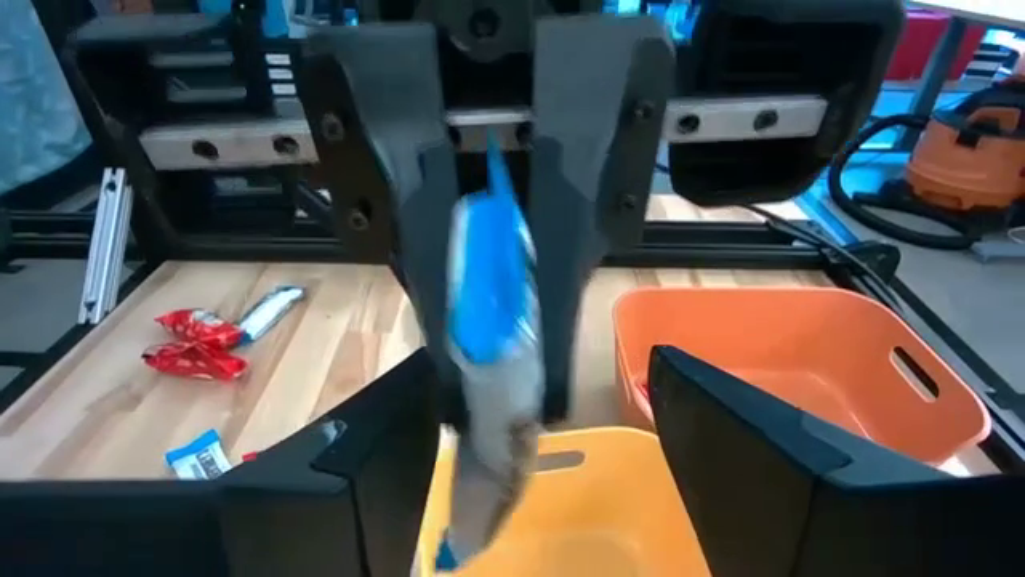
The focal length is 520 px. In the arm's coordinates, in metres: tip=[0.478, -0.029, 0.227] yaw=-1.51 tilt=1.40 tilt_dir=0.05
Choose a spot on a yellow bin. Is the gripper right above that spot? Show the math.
Yellow bin: at (599, 521)
Going straight down, the gripper lands at: (559, 374)
Offset right in the picture ≈ 0.047 m
Offset up in the picture ≈ 0.111 m (as if seen from straight overhead; perspective puts the point's pixel below the landing spot)
Picture right, in the arm's axes = (cos(yaw), sin(yaw)) = (cos(-1.51), sin(-1.51)) = (0.061, -0.998)
Picture up, in the arm's axes = (-sin(yaw), cos(yaw)) = (0.998, 0.061)
Move = offset right · picture right + offset up · picture up = 0.047 · (0.061, -0.998) + 0.111 · (0.998, 0.061) = (0.114, -0.040) m
Goal = tip + move = (0.478, -0.029) + (0.114, -0.040) = (0.592, -0.069) m
Length of the move = √(0.114² + (-0.040)²) = 0.121 m
Lined up (within 0.02 m)? 0.121 ≥ 0.02, so no
